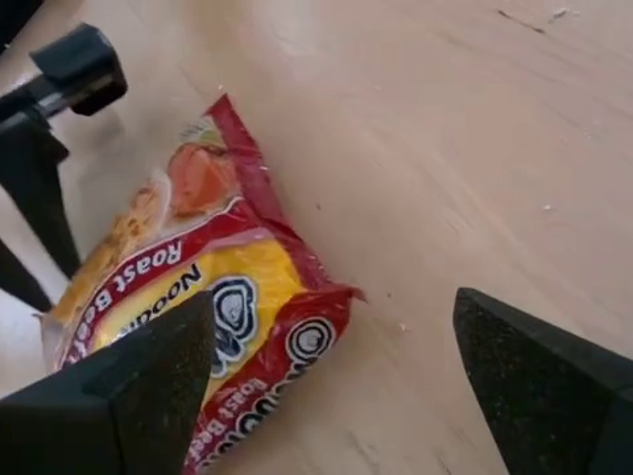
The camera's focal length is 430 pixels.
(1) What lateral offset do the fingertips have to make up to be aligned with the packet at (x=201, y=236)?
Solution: Left 4.6 cm.
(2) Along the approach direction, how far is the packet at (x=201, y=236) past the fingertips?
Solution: 5.1 cm.
